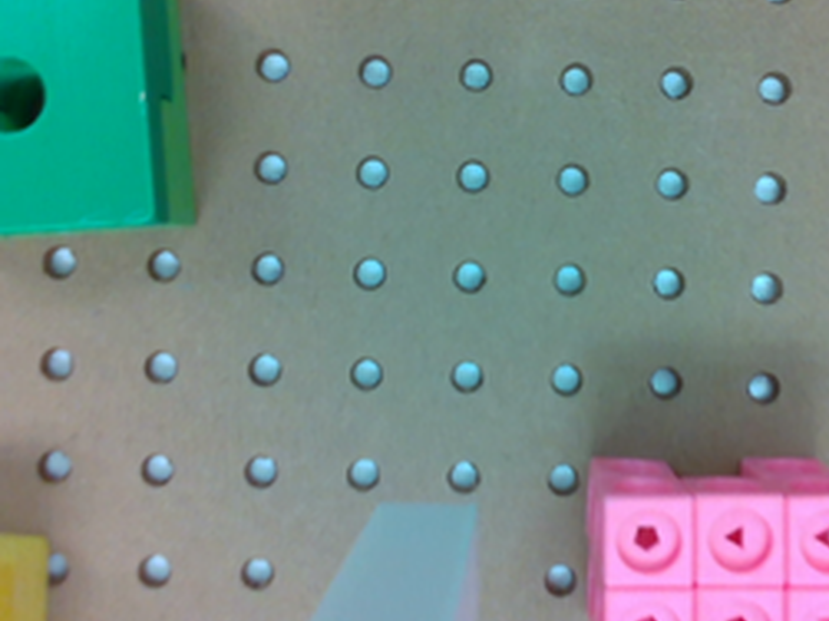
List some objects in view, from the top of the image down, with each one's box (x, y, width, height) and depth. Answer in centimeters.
1. pink block: [585, 456, 92, 79]; 24.8 cm
2. pink block: [591, 476, 103, 112]; 22.4 cm
3. pink block: [684, 479, 102, 109]; 22.2 cm

